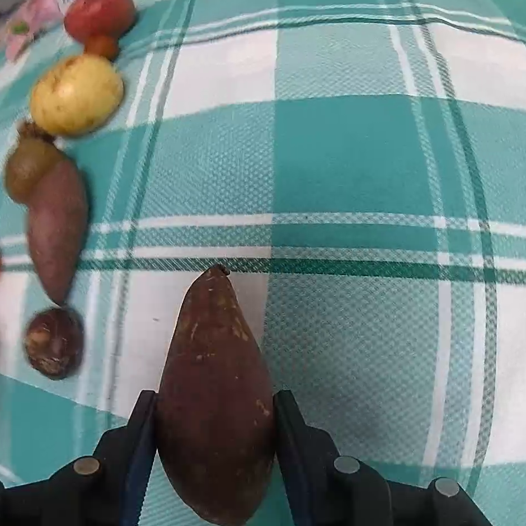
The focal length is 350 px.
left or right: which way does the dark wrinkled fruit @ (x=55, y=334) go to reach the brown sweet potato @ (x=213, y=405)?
right

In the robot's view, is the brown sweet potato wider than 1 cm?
yes

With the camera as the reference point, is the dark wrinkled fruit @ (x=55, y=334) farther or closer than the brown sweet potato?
farther

